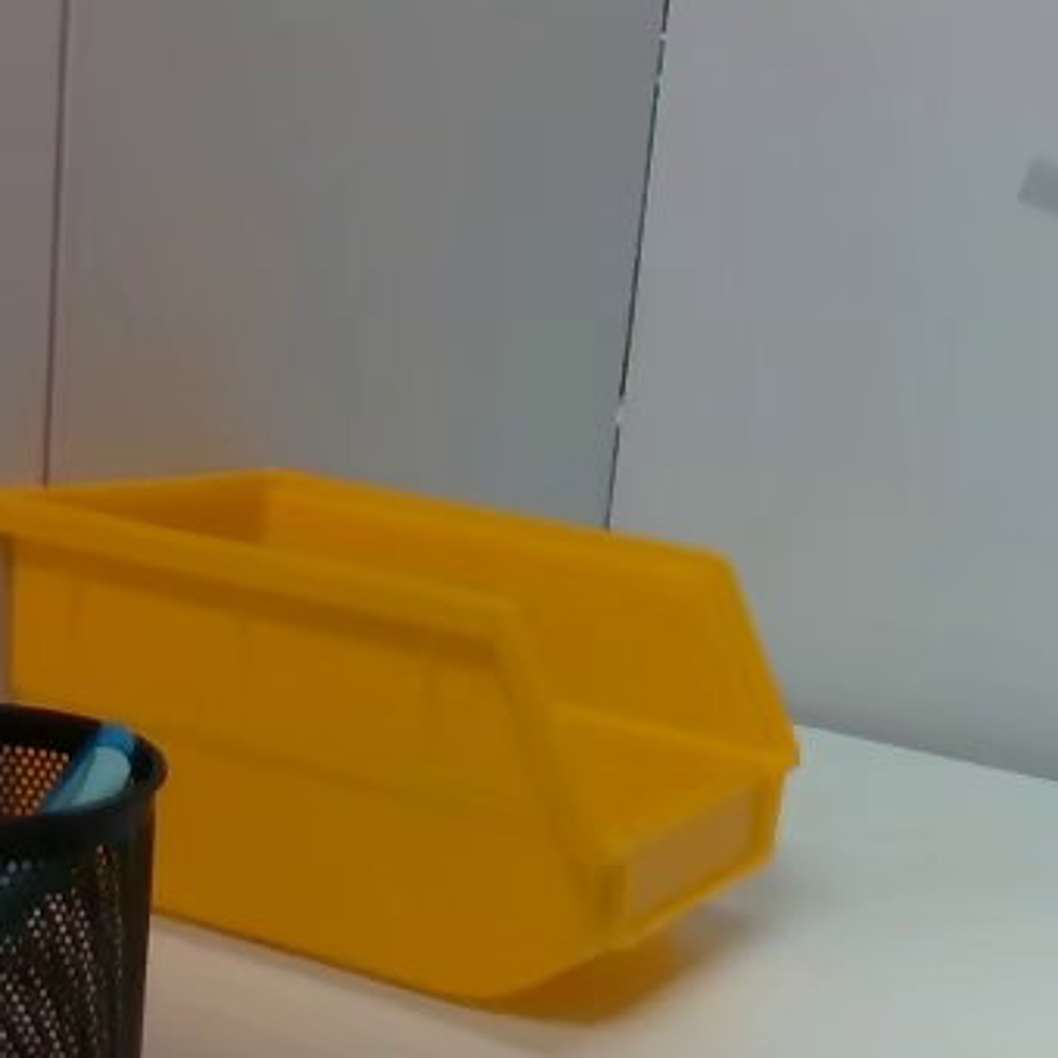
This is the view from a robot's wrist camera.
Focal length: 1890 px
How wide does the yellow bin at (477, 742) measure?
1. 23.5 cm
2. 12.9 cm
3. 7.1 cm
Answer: 1
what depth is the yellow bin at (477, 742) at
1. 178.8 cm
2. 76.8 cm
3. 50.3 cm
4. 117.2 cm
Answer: 3
